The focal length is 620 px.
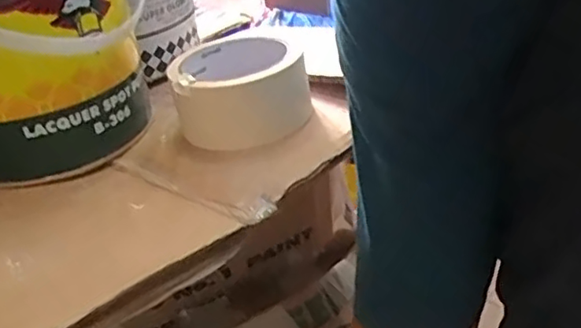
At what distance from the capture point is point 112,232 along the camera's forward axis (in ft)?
1.18

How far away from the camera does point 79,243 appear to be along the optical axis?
0.35m

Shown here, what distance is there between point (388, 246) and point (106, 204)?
0.18 m

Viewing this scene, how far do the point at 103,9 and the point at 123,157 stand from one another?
0.335ft

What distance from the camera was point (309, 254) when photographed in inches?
23.55

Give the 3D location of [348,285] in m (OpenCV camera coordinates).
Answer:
(0.054, 0.113, 0.581)

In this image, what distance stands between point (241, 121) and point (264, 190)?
0.06 meters

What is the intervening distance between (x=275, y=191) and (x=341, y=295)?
232 millimetres

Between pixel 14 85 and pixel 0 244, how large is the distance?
0.09m

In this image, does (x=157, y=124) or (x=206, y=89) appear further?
(x=157, y=124)

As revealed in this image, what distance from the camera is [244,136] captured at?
0.42 meters

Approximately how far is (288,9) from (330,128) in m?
1.46

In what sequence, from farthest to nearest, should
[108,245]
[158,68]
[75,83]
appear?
[158,68] → [75,83] → [108,245]

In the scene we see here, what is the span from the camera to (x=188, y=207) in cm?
37.1

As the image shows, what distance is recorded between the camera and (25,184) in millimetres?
415

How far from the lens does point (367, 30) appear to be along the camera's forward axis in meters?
0.27

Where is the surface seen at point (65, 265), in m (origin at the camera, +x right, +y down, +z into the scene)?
(-0.119, 0.054, 0.328)

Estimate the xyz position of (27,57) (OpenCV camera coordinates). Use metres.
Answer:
(-0.148, -0.060, 0.348)

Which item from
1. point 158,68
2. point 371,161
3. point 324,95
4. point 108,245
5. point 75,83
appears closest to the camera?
point 371,161

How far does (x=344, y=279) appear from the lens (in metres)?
0.58

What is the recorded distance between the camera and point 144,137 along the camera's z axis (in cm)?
45.7

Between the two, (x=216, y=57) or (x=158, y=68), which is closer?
(x=216, y=57)

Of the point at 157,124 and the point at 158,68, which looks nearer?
the point at 157,124
